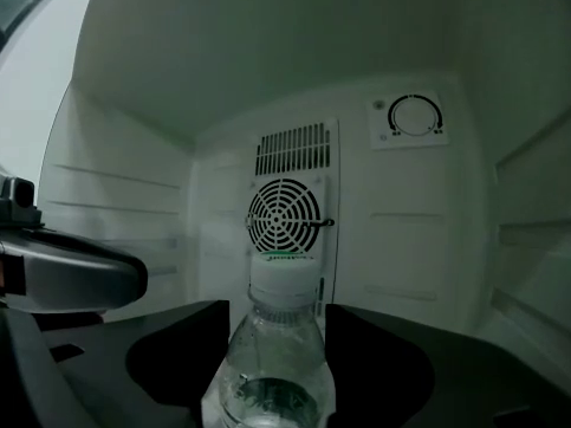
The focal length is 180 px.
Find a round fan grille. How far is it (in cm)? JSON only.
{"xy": [291, 215], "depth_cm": 15.3}
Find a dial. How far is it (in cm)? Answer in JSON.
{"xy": [413, 117], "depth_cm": 11.4}
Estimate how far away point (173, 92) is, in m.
0.162
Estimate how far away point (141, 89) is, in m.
0.147
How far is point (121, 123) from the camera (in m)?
0.165
